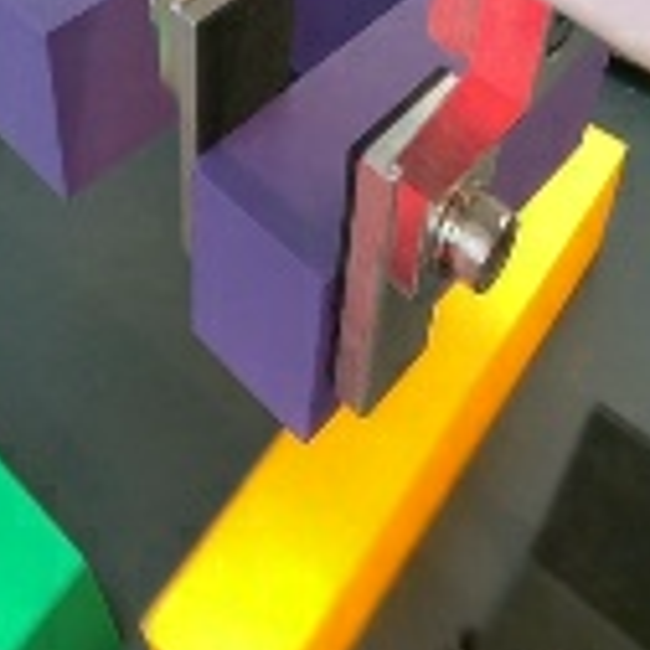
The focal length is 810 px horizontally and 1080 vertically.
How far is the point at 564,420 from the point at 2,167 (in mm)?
247

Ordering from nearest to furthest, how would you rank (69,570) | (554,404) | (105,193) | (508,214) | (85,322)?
(508,214)
(69,570)
(554,404)
(85,322)
(105,193)

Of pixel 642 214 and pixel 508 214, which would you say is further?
pixel 642 214

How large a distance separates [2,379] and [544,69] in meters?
0.24

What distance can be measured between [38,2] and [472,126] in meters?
0.10

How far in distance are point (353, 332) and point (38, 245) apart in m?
0.23

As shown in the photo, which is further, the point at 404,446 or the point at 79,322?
the point at 79,322

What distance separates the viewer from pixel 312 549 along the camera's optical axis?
0.714ft

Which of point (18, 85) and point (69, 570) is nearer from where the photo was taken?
point (18, 85)

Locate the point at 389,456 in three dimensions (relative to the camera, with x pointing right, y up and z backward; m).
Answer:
(0.018, -0.028, -0.231)

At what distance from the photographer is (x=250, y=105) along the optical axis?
6.11 inches

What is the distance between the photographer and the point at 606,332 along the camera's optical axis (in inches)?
11.79

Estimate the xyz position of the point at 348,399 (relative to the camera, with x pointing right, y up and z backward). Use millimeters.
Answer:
(4, -10, -142)

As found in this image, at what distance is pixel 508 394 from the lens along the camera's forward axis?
28.6 cm

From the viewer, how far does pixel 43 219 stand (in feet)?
1.10

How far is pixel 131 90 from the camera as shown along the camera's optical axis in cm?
18.9

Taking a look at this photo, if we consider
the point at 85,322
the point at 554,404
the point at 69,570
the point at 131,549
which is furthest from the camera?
the point at 85,322

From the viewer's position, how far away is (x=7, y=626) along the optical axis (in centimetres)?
19.9

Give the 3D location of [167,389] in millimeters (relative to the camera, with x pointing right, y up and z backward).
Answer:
(-57, -18, -291)

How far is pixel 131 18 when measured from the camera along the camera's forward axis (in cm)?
18.1

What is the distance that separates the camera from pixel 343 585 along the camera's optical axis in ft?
0.70

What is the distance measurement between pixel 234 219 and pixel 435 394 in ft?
0.38

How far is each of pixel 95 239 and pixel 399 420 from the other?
0.15 meters
